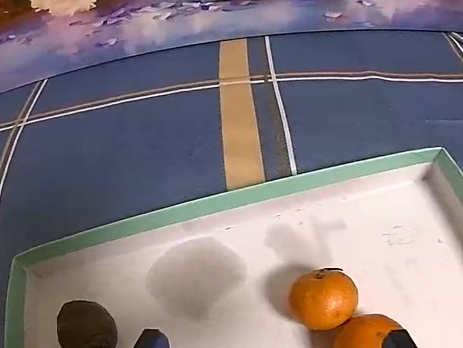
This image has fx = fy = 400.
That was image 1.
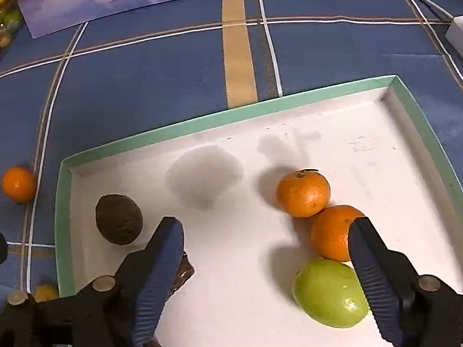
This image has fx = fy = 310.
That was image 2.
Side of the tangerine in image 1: right.
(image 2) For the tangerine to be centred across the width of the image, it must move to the left.
